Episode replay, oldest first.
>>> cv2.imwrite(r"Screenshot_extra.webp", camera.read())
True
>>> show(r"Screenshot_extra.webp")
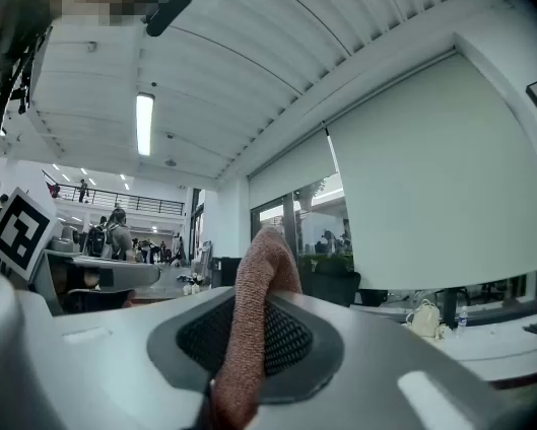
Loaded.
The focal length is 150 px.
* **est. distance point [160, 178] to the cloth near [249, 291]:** 3.74 meters
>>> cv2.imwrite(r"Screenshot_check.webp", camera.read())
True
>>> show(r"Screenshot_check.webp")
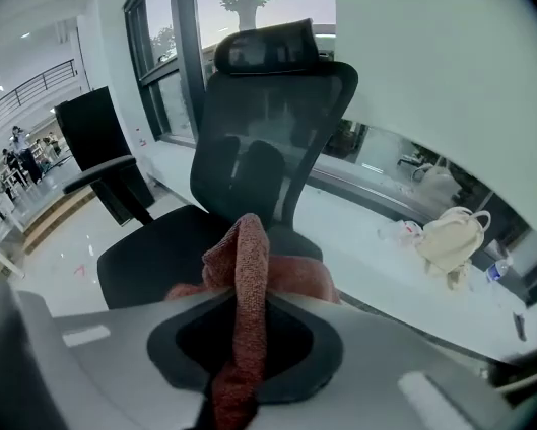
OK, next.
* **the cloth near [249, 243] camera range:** 0.11 meters
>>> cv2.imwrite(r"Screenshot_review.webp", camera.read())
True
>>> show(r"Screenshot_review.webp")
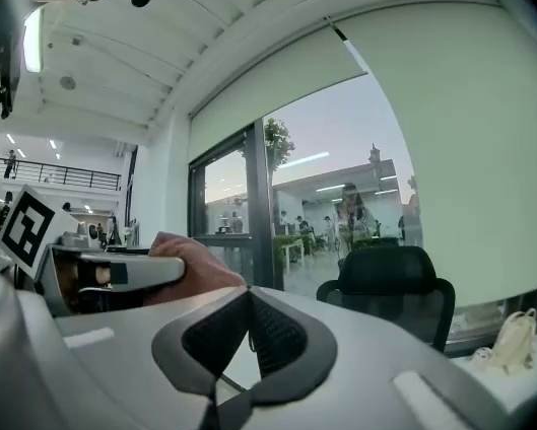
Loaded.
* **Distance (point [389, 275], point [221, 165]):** 1.41 meters
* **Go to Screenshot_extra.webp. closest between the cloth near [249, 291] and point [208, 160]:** the cloth near [249, 291]
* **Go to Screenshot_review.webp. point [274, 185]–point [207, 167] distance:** 0.84 meters
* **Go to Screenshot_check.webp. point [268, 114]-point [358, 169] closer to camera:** point [268, 114]
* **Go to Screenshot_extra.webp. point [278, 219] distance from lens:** 2.40 meters
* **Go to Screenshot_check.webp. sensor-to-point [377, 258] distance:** 0.50 meters
